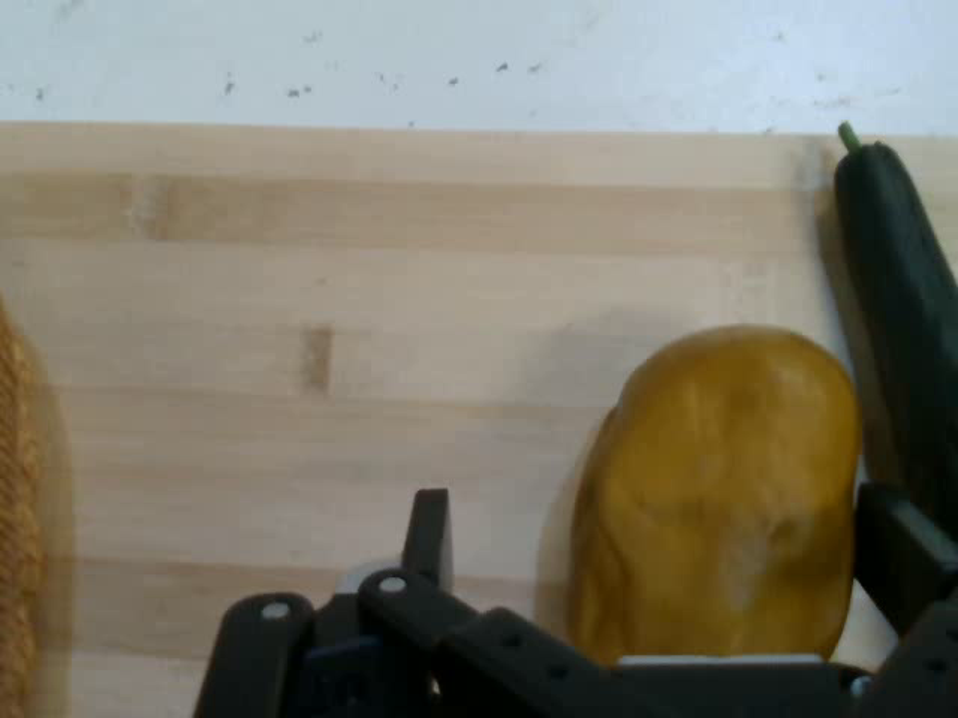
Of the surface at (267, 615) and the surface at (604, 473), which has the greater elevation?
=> surface at (267, 615)
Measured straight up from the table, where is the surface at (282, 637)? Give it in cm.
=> 11.8
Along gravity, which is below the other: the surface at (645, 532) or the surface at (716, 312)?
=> surface at (716, 312)
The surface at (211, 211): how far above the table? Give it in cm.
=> 0.0
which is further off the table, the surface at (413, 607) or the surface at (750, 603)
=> surface at (413, 607)
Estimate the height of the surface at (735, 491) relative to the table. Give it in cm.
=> 5.1
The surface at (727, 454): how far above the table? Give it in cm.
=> 4.9
